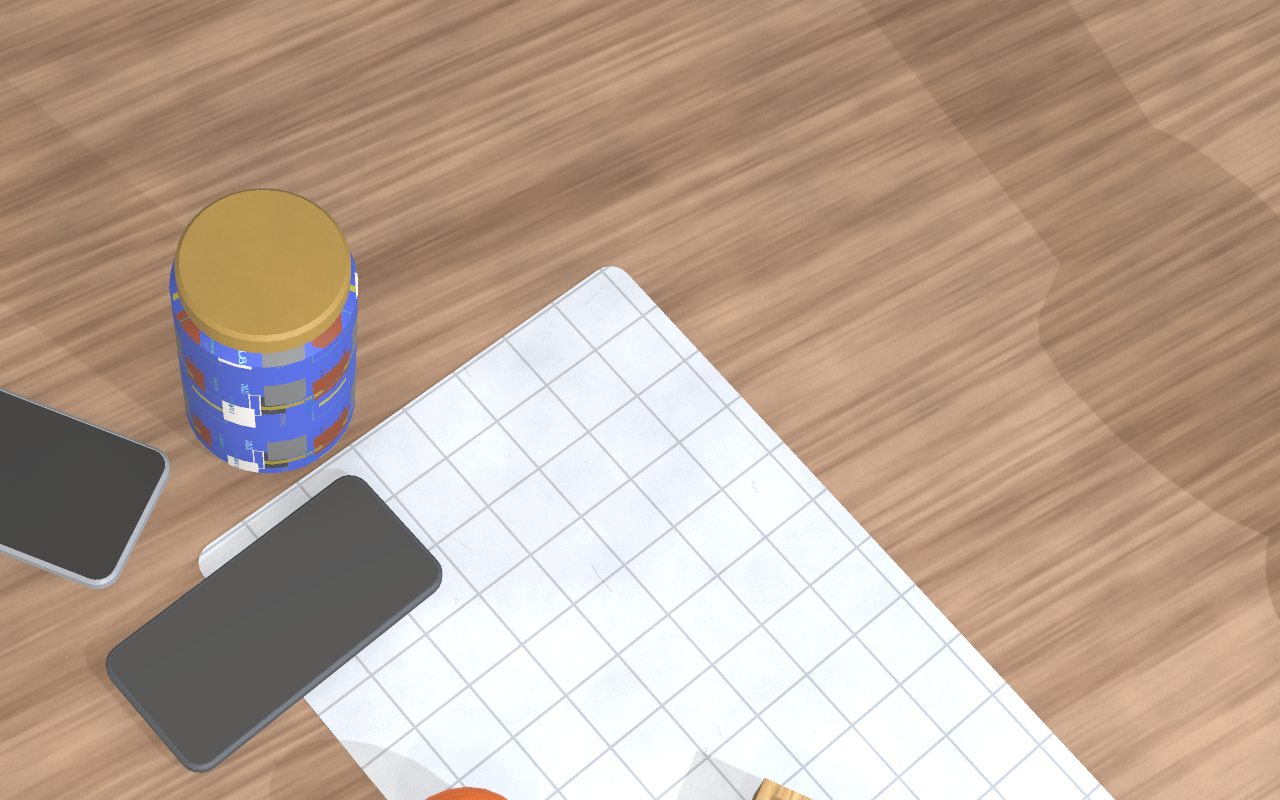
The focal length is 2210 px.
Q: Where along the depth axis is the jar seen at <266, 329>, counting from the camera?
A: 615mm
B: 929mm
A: B
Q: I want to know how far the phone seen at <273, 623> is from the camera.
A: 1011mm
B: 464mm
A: A
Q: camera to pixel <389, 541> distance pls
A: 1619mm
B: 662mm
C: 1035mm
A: C
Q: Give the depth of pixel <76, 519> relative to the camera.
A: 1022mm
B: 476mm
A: A
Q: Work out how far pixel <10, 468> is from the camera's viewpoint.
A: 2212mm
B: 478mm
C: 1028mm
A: C
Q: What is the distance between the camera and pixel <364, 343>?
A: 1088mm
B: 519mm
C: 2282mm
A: A
